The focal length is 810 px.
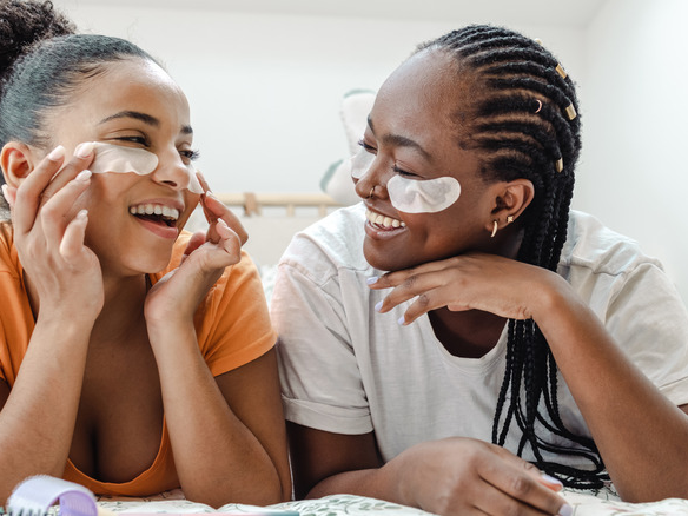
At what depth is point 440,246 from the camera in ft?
3.87

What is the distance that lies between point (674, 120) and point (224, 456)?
232 cm

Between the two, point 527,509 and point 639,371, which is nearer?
point 527,509

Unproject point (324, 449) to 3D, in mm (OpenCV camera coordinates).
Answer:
(-29, 283, 1190)

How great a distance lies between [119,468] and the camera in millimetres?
1179

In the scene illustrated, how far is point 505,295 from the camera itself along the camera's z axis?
1101mm

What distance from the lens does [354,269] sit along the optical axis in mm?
1278

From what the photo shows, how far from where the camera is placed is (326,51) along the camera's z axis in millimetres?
3088

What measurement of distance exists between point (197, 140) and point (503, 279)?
2.05 metres

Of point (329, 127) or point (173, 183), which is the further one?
point (329, 127)

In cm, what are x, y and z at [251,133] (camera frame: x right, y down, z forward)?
(-35, -47, 301)

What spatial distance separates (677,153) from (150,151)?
224 centimetres

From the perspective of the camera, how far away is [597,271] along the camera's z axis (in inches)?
49.4

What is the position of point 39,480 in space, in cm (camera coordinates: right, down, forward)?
(-31, 22, 80)

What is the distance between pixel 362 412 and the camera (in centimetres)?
124

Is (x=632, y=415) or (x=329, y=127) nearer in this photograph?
(x=632, y=415)

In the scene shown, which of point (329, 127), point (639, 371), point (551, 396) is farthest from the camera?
point (329, 127)

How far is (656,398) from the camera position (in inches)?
41.3

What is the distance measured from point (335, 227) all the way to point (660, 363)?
542 millimetres

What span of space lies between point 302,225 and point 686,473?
1.97 meters

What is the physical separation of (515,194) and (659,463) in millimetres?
407

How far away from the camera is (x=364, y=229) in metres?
1.29

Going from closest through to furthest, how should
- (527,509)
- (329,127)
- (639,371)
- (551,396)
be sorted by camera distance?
(527,509) < (639,371) < (551,396) < (329,127)
